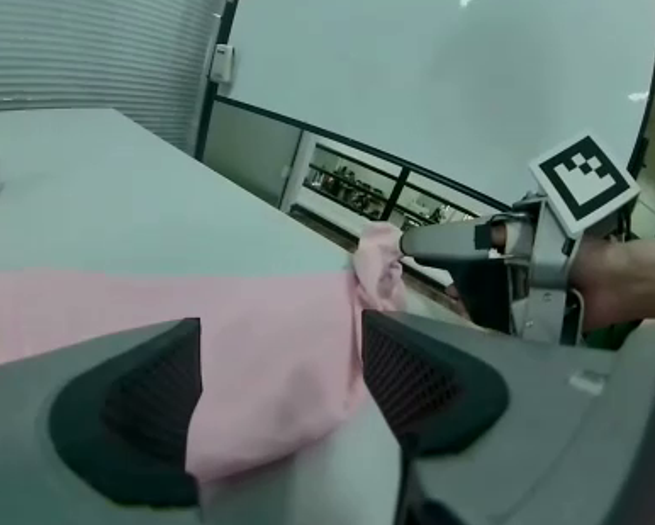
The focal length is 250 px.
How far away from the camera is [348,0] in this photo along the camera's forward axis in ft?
1.423

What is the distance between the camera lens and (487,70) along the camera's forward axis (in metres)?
0.442

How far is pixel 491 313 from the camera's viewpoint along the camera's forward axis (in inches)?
9.15

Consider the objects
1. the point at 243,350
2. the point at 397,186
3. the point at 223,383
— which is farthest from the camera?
the point at 397,186

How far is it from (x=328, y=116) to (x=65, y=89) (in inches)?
29.61

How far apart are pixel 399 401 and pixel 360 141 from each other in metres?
0.630

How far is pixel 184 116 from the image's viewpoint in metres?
0.768

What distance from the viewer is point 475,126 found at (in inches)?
20.15

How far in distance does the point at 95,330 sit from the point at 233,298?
4.03 inches

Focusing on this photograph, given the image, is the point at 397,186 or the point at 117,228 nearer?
the point at 117,228

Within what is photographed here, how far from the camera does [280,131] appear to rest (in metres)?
1.445

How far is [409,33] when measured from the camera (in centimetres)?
44.6

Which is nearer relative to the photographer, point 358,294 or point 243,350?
point 243,350

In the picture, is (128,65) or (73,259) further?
(128,65)

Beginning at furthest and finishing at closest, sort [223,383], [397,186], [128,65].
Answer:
[397,186], [128,65], [223,383]

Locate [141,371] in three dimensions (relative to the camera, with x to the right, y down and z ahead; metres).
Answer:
(-0.045, 0.030, 0.055)

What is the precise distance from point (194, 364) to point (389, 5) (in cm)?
74.6

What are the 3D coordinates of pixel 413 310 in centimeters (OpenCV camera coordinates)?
(9.0, 5.1, 27.8)

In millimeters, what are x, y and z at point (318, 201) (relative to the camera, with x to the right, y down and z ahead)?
(-69, -501, 2086)

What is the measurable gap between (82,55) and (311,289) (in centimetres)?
83.7

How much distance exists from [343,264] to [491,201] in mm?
492

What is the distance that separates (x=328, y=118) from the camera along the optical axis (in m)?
0.599

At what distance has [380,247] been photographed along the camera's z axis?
0.894 feet
